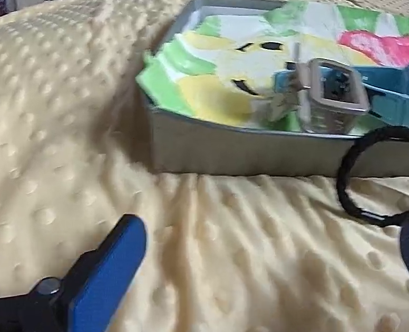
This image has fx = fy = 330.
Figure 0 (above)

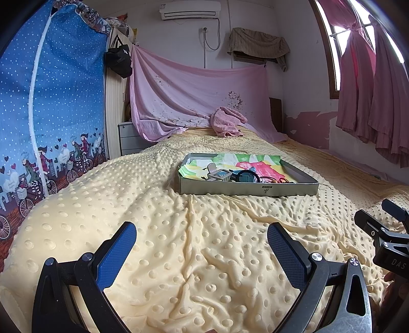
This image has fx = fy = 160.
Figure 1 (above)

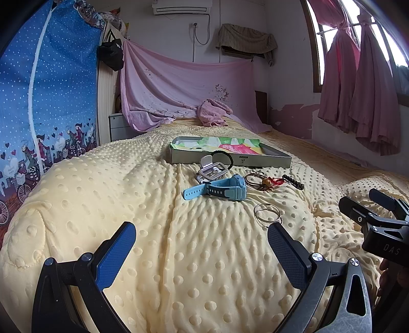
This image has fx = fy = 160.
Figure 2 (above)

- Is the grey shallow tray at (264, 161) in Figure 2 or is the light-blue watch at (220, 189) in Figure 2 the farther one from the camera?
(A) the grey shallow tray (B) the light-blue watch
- A
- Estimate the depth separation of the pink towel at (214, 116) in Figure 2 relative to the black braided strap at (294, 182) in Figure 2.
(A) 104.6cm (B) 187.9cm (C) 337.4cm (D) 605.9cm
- A
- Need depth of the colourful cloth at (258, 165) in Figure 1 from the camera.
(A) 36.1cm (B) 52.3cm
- B
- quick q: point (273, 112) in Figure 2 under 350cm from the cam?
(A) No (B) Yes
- B
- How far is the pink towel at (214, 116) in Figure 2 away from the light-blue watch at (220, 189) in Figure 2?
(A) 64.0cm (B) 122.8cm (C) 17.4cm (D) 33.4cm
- B
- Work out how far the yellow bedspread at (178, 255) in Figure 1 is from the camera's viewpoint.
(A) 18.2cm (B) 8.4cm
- A
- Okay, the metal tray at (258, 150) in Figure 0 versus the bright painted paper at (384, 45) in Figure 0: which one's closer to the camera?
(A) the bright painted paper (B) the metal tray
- B
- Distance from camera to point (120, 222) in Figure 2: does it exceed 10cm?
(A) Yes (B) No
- A
